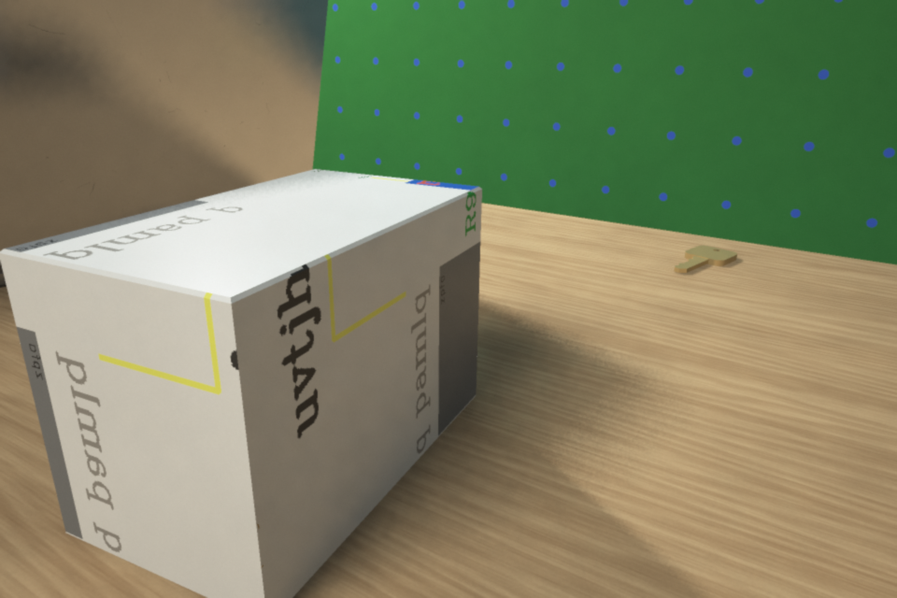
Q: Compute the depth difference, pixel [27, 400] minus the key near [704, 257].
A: About -15.3 centimeters
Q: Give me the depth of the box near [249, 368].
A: About 12.3 centimeters
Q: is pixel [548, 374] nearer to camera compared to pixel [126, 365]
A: No
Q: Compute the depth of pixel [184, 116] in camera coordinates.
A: About 36.4 centimeters
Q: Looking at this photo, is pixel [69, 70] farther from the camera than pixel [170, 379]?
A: Yes
